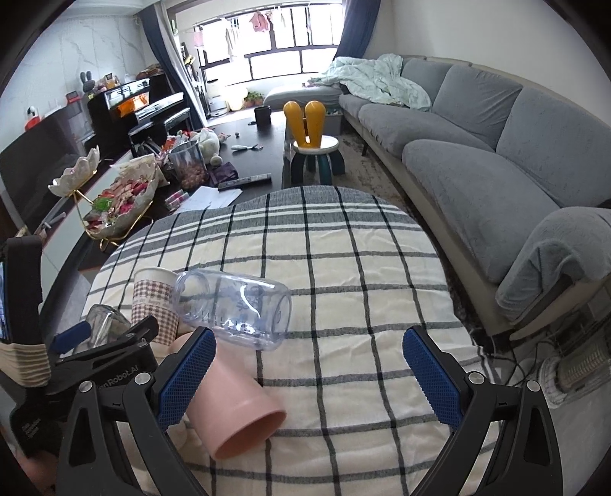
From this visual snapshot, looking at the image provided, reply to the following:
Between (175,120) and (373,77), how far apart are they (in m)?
2.111

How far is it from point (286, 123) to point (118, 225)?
3.246 ft

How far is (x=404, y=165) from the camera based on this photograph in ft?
3.023

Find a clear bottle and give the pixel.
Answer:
[233,305]

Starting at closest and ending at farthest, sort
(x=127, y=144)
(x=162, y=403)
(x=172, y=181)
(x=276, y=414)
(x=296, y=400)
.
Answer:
(x=162, y=403)
(x=276, y=414)
(x=296, y=400)
(x=172, y=181)
(x=127, y=144)

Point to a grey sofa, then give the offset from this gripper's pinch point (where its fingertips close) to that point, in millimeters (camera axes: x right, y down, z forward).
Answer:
(497, 153), offset (985, -612, 708)

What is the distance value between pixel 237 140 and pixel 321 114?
0.420 m

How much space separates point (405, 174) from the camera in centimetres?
93.5

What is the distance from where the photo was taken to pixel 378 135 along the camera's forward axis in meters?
1.038

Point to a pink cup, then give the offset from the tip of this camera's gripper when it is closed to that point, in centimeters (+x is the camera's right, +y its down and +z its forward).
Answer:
(233, 416), offset (-5.1, 6.6, -0.2)

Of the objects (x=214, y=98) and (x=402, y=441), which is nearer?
(x=402, y=441)

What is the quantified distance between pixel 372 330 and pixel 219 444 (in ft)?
0.596

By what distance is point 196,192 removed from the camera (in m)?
0.619

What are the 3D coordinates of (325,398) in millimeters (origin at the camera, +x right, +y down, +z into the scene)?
(15, 126, 193)

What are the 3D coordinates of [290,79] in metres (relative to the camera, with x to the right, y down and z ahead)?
(-0.346, -3.399, 3.386)

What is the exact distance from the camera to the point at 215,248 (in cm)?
33.4

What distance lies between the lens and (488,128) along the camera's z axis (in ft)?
2.812

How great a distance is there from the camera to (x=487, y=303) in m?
0.512

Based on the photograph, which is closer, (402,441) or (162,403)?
(162,403)

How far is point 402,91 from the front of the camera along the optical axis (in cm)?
132.3
